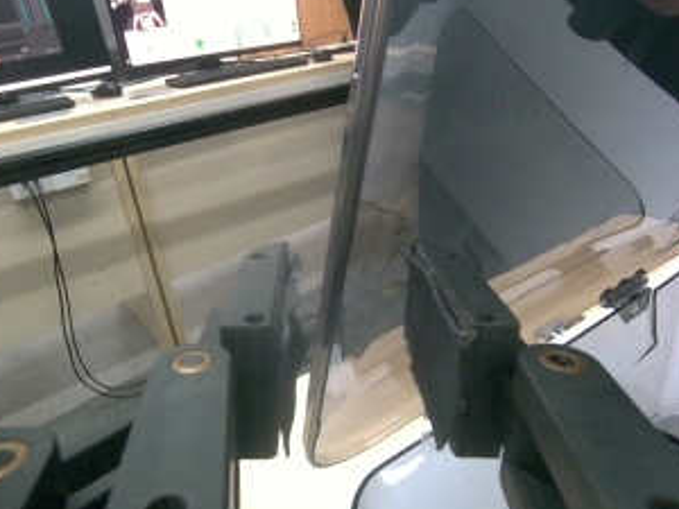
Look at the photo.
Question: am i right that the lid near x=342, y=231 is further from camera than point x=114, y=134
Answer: No

